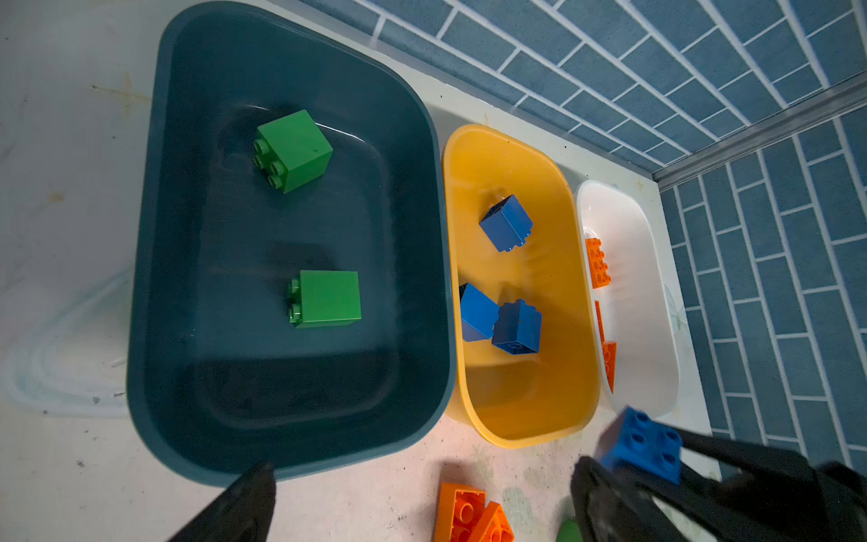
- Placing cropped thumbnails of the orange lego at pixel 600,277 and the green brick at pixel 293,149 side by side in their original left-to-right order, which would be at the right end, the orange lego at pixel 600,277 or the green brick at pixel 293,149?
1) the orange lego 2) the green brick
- 1) the orange lego
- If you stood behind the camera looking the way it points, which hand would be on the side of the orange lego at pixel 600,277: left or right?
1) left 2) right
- 2) right
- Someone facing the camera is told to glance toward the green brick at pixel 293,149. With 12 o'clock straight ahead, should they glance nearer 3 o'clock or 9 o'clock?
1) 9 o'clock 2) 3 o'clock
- 2) 3 o'clock
